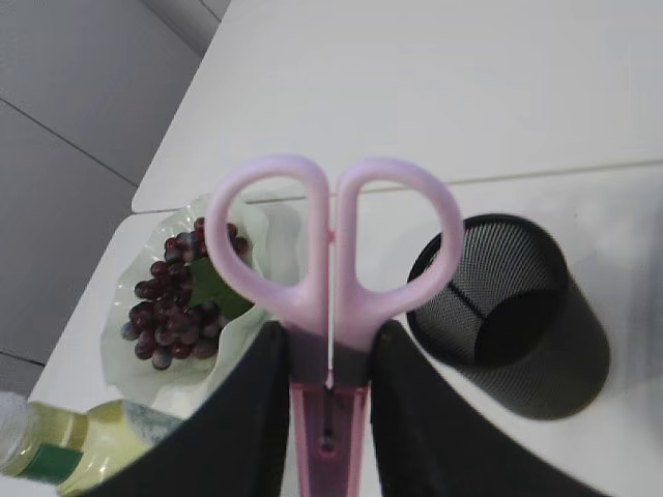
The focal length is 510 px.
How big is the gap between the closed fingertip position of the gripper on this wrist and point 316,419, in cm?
2.0

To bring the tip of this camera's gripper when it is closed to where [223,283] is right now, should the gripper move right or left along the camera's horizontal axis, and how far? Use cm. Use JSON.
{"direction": "left", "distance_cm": 10.0}

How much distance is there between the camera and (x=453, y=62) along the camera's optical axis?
50.6 centimetres

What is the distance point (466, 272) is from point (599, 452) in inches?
4.67

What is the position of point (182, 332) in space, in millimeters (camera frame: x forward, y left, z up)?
(449, 133, -92)

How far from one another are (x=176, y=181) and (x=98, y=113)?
473 millimetres

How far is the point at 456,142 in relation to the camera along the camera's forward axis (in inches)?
17.84

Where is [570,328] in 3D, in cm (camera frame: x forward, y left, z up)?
(25.1, -11.6, -4.9)

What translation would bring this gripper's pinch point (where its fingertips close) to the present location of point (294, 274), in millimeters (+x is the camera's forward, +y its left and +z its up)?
(372, 37, -19)

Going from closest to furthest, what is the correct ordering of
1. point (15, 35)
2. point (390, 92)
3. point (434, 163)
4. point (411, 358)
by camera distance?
point (411, 358)
point (434, 163)
point (390, 92)
point (15, 35)

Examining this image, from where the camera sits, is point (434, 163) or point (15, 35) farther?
point (15, 35)

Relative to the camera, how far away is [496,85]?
17.95 inches

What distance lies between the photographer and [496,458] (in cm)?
6.7

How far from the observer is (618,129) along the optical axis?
0.36 m

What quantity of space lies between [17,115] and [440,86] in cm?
84.2

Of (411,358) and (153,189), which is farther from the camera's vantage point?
(153,189)

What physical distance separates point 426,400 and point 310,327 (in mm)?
36

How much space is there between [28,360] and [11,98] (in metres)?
0.50

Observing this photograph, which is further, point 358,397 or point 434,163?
point 434,163

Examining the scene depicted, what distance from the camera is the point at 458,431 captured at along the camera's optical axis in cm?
7.4

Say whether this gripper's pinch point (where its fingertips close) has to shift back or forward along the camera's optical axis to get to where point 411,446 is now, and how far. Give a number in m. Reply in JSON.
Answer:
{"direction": "back", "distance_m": 0.045}

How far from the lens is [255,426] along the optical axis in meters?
0.08

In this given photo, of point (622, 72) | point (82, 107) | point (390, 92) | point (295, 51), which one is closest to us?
point (622, 72)

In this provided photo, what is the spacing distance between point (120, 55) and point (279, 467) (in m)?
1.19

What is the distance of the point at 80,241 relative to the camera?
3.478 ft

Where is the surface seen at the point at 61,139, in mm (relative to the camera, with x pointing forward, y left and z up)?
(1026, 544, 180)

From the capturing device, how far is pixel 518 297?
1.098 ft
